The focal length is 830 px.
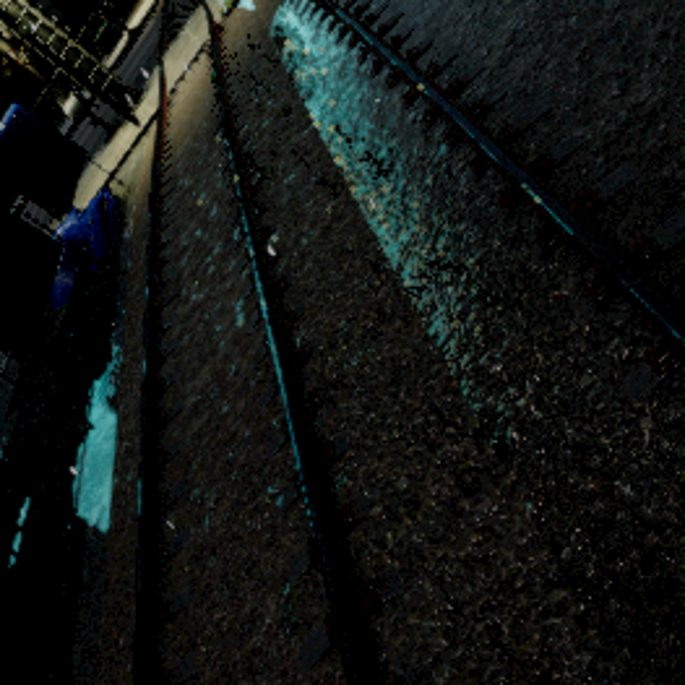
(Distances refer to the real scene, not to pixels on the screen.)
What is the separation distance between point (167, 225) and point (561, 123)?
909 cm

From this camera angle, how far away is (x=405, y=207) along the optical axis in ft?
26.3

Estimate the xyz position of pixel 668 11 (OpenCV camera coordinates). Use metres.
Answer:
(2.16, -2.19, 6.48)

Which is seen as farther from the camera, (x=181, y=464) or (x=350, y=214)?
(x=350, y=214)

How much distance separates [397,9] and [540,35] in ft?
12.9

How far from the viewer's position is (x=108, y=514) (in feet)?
31.7

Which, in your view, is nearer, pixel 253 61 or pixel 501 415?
pixel 501 415

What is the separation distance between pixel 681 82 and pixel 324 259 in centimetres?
368

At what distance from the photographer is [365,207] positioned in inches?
346

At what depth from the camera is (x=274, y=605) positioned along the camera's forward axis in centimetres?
575

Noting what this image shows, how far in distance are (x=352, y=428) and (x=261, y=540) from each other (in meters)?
1.14

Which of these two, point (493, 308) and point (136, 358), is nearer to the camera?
point (493, 308)

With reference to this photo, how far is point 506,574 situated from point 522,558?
117mm

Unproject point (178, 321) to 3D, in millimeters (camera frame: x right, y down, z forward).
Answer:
(-2230, -247, 11117)

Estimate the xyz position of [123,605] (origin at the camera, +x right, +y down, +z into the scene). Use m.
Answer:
(-2.13, 2.56, 7.63)

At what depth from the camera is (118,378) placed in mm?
12445

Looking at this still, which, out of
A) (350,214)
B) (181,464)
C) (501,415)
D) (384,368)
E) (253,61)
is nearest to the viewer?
(501,415)

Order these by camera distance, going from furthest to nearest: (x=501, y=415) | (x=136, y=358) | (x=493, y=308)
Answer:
(x=136, y=358)
(x=493, y=308)
(x=501, y=415)

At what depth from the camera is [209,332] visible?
9.97m

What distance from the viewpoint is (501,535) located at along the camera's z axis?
15.5 feet

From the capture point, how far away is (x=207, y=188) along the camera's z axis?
13800 millimetres

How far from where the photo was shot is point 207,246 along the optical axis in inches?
473

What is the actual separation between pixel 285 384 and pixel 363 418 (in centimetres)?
103
